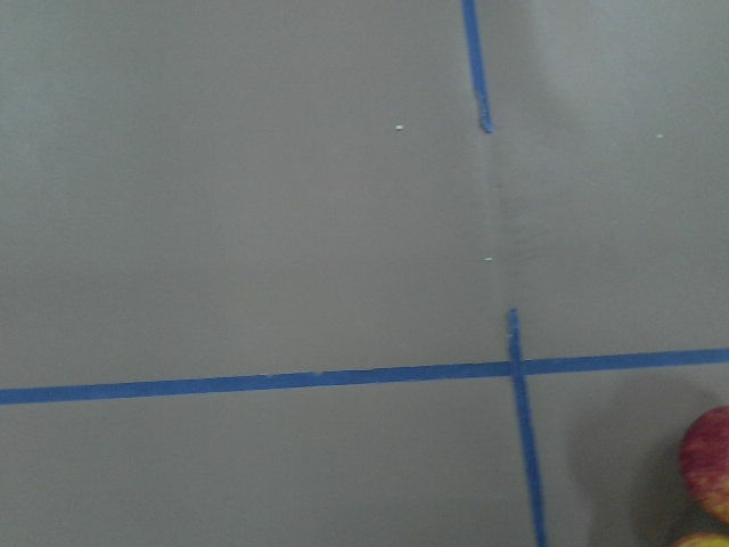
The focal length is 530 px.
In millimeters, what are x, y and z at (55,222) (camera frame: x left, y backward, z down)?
(219, -373, -38)

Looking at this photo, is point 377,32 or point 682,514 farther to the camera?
point 377,32

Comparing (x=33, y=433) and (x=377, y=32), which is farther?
(x=377, y=32)

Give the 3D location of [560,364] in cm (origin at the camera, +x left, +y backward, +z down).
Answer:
(-13.0, -35.2, 5.8)

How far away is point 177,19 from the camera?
401mm

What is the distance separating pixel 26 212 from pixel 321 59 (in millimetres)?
239

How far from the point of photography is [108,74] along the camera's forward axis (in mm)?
393

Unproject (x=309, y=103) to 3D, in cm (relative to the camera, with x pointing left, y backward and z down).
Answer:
(4.1, -38.8, -12.7)

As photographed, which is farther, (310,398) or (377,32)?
(377,32)

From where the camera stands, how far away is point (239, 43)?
39.7 centimetres

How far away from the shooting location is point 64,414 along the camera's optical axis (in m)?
0.349

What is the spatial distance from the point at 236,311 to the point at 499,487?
0.207m

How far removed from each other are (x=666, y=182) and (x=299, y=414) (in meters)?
0.302

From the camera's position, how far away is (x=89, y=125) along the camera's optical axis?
38.6 cm

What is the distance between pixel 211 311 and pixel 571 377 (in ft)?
0.803

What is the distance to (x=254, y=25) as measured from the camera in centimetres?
40.0

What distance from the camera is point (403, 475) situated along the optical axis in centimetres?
34.0

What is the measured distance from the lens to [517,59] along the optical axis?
39.2 centimetres

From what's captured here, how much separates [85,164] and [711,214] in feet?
1.460

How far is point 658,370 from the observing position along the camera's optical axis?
350mm

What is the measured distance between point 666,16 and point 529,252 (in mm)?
213
